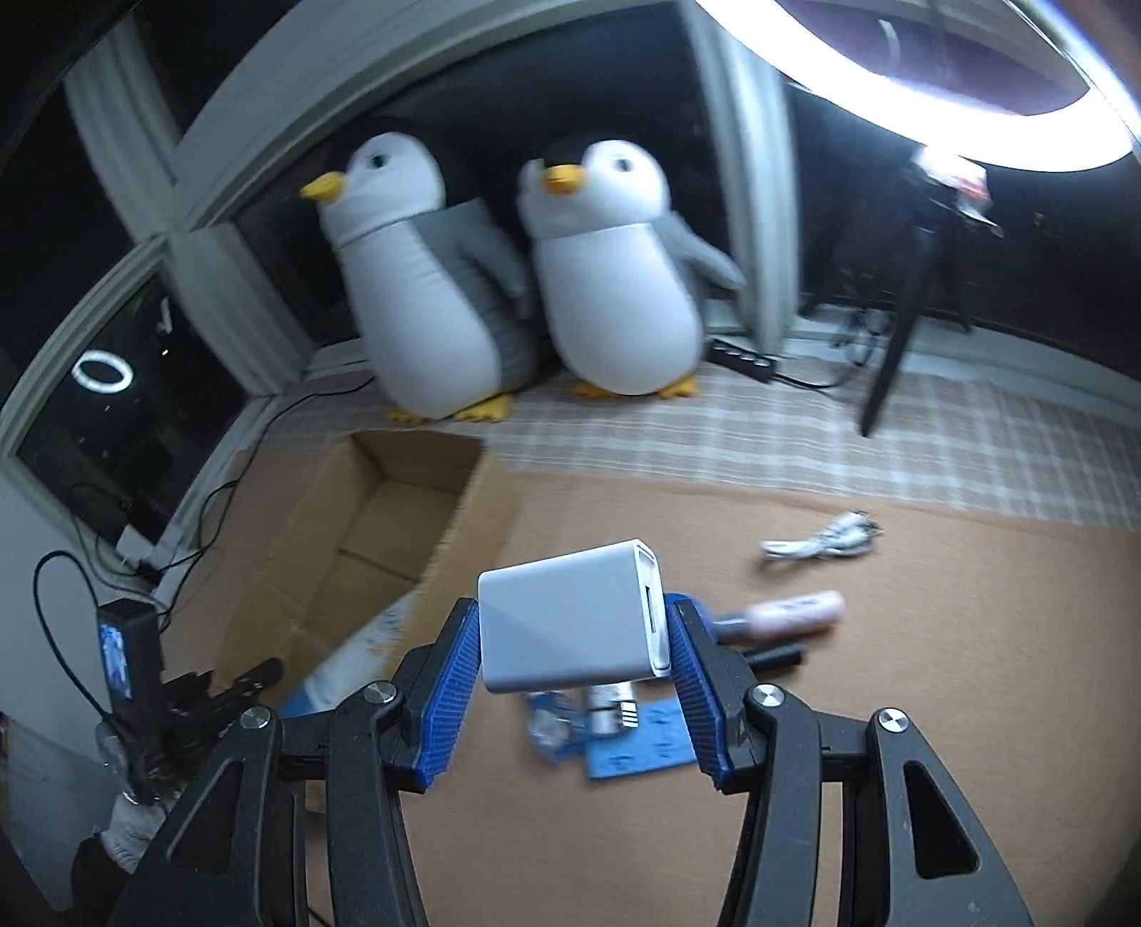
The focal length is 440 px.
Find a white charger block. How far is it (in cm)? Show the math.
Position in the image: (572, 619)
Edge pixels: (563, 555), (579, 685)
Apparent span = √((579 - 563)² + (685 - 555)²) = 131 px
Real span ≈ 3.3 cm
Depth = focal length × real span / apparent span = 440 × 3.3 / 131 = 11.1 cm
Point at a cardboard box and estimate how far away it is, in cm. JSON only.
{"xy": [398, 513], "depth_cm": 35.4}
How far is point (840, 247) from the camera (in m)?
0.264
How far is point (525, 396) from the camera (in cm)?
40.9
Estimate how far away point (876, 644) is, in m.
0.197
